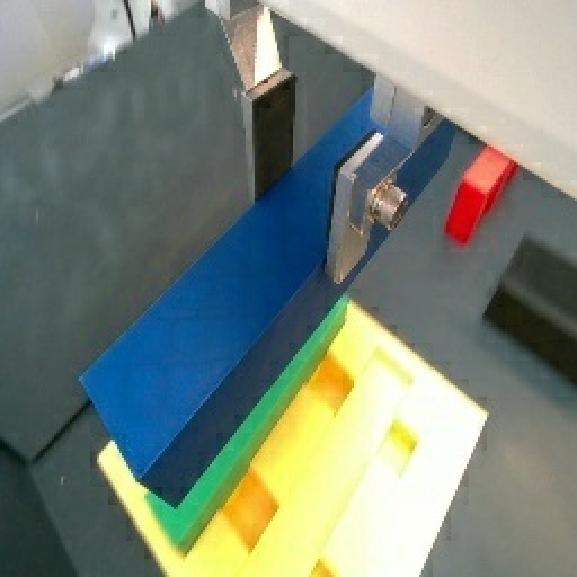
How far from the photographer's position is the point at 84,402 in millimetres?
364

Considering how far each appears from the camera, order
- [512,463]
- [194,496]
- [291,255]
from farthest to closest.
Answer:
[512,463], [194,496], [291,255]

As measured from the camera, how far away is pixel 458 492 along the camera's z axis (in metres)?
0.32

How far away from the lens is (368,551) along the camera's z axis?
0.25 metres

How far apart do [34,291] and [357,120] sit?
325 millimetres

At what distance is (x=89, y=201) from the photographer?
1.193ft

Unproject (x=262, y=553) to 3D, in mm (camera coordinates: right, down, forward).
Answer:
(-14, 145, 258)

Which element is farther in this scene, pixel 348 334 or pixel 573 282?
pixel 573 282

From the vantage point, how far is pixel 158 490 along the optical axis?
0.13m

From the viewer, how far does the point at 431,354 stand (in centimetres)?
37.7

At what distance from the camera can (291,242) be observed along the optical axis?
0.512 ft

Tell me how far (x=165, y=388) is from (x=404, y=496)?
21.5 centimetres

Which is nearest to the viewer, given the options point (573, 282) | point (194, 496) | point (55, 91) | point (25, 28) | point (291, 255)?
point (291, 255)

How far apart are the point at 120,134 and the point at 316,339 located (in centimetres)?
27.0

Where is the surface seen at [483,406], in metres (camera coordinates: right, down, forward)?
(0.201, 0.087, 0.349)

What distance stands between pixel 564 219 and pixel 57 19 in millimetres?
874

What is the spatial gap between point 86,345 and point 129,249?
0.09 metres

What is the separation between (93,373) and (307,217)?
0.10m

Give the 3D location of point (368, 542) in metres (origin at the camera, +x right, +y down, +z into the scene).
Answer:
(0.063, 0.137, 0.255)

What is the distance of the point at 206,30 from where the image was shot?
1.398 feet

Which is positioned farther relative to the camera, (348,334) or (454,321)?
(454,321)

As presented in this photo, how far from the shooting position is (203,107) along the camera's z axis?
428 millimetres

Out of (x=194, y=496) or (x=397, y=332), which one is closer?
(x=194, y=496)
